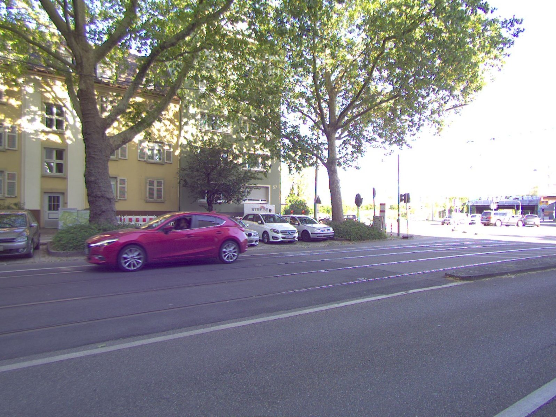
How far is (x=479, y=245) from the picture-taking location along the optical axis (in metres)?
15.1

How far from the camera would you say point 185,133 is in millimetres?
27598

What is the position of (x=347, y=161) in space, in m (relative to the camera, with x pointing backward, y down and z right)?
(-26.71, -3.53, 5.34)

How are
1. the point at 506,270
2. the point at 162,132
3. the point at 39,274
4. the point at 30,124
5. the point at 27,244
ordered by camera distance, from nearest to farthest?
1. the point at 39,274
2. the point at 506,270
3. the point at 27,244
4. the point at 30,124
5. the point at 162,132

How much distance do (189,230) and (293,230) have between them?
9.43 m

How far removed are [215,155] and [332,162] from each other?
8198 mm

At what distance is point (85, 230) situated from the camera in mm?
13018

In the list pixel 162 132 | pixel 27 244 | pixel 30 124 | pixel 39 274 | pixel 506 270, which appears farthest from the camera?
pixel 162 132

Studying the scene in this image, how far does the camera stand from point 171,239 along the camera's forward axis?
8.77 m

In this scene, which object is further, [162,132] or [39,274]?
[162,132]

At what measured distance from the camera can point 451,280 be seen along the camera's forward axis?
291 inches

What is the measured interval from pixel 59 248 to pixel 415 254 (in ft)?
40.5

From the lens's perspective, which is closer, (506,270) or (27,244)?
(506,270)

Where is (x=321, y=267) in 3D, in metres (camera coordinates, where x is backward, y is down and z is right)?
(-8.91, 1.47, 1.12)

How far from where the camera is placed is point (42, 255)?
36.9ft

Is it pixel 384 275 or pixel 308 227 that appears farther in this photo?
pixel 308 227

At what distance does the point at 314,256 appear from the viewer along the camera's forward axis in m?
10.9

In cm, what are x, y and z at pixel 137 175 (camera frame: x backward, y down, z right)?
(-2593, -244, -1081)

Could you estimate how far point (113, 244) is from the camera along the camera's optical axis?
339 inches

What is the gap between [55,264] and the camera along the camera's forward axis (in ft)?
28.5

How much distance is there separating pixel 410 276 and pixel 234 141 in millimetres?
24572

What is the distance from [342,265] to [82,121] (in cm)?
1172

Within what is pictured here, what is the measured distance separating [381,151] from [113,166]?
20.3 meters
